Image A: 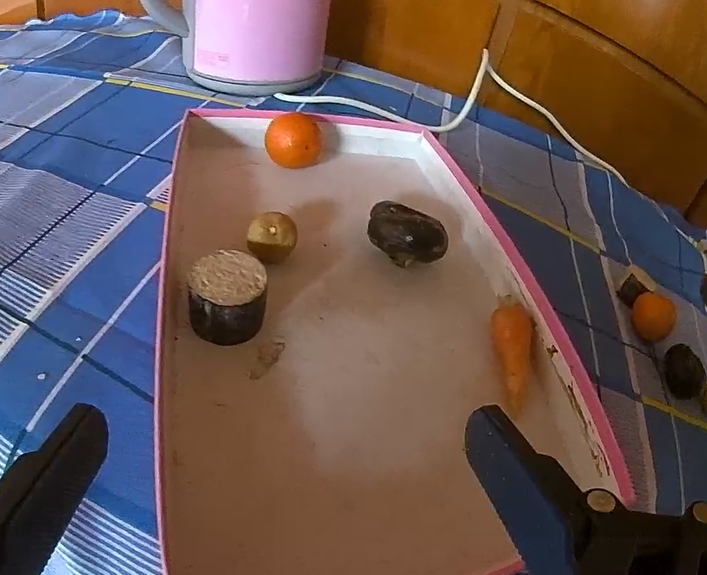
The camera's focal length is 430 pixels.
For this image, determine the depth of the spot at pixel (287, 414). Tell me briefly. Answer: It's roughly 17.0cm from the lens.
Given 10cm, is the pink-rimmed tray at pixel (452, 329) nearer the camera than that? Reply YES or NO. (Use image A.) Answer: NO.
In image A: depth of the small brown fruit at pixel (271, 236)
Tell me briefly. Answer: About 21.0cm.
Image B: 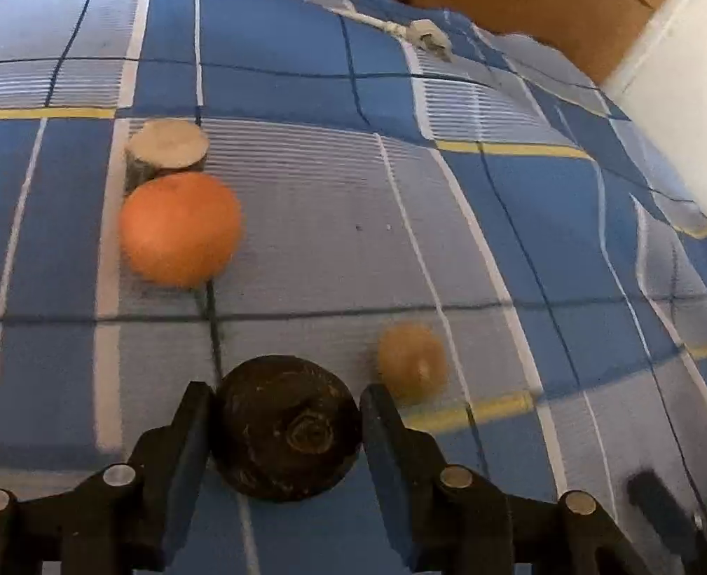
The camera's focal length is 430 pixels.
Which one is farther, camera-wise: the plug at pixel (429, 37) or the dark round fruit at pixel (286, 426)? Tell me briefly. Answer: That's the plug.
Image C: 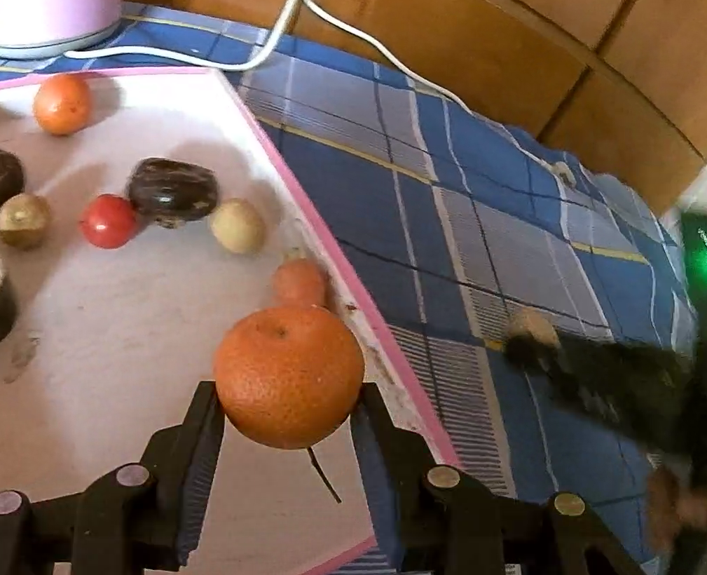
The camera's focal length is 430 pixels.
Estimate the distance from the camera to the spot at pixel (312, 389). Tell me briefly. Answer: 9.5cm or so.
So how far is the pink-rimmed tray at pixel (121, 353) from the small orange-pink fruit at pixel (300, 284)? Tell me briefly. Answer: 8.4cm
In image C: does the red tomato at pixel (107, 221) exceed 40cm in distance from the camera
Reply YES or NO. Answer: NO.
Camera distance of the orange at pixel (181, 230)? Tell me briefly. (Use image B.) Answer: Looks like 12.1cm.
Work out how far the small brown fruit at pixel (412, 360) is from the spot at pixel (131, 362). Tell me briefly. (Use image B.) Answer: 9.2cm or so.
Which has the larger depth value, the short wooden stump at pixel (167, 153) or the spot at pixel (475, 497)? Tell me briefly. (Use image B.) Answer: Looks like the short wooden stump at pixel (167, 153).
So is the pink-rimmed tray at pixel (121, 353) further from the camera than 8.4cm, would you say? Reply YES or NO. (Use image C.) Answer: YES.
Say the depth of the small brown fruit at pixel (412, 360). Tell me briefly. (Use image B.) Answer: It's 14.2cm away.
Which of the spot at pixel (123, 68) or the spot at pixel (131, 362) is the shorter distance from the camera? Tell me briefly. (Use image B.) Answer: Should be the spot at pixel (131, 362).
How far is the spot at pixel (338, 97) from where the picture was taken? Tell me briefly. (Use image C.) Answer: Maybe 38.4cm.
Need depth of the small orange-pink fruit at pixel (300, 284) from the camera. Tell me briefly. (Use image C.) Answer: About 19.3cm from the camera.
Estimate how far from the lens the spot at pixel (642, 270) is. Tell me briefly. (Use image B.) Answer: Its depth is about 28.0cm.
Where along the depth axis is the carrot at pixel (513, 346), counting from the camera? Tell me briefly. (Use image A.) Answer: I'd say 21.0cm.
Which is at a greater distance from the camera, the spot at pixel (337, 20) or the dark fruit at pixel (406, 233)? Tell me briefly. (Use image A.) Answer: The farther one is the spot at pixel (337, 20).
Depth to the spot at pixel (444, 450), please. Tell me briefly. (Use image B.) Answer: That's 15.1cm.
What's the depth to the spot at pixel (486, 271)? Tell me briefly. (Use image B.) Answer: 20.8cm, roughly.
